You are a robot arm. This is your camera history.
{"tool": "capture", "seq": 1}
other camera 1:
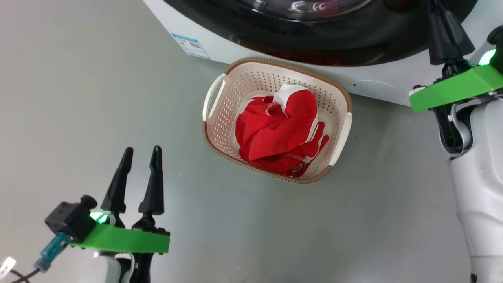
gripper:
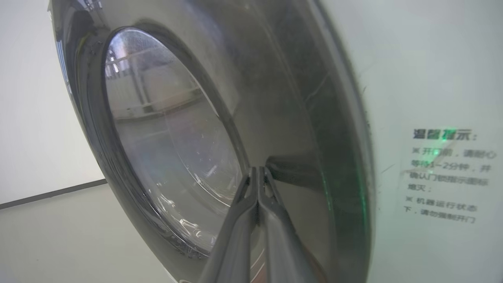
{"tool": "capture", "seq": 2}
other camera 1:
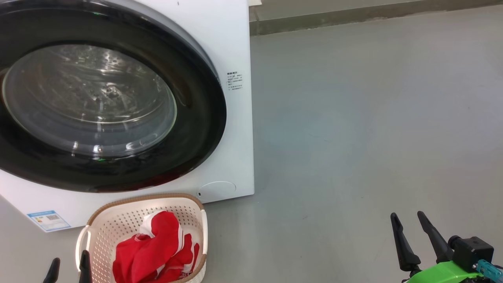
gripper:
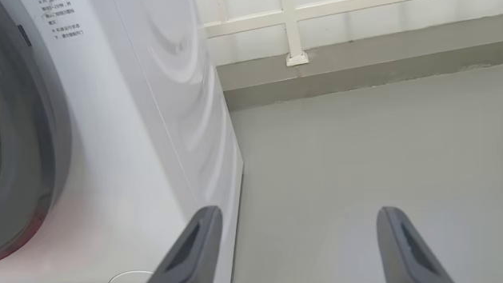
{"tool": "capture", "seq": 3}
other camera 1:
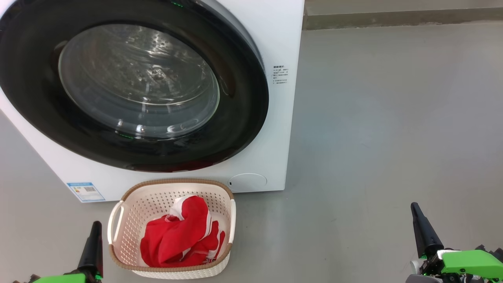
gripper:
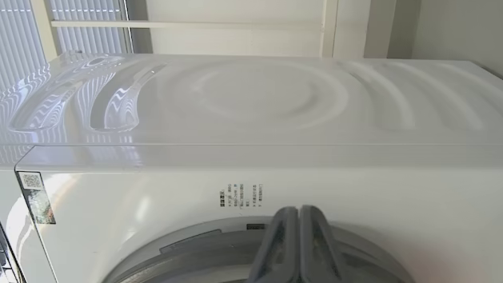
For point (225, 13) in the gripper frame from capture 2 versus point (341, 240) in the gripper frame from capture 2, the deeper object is point (225, 13) in the gripper frame from capture 2.
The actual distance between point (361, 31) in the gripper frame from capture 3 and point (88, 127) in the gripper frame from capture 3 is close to 93.5 cm.
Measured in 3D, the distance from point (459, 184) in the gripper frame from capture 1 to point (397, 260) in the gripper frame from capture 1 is 5.1 cm.
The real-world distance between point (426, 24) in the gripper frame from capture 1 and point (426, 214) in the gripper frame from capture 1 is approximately 7.3 cm.
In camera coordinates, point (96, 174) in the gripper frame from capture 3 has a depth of 38.4 cm.
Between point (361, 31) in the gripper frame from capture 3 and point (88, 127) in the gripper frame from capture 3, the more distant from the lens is point (361, 31) in the gripper frame from capture 3.
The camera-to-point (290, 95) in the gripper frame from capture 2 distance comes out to 115.4 cm.
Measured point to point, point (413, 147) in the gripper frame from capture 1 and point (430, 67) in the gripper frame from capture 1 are 2.9 cm apart.
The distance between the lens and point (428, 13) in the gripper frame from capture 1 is 5.9 cm.
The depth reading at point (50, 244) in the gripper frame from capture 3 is 42.4 cm.
